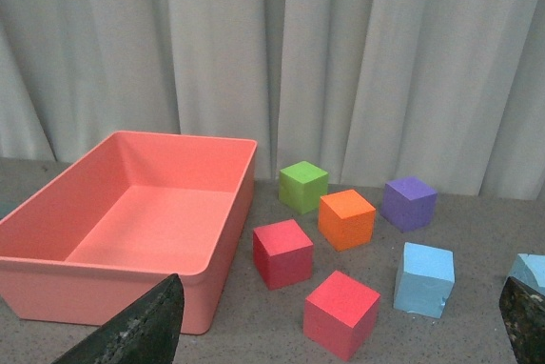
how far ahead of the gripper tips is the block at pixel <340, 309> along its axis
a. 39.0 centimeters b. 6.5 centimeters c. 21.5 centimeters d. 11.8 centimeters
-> c.
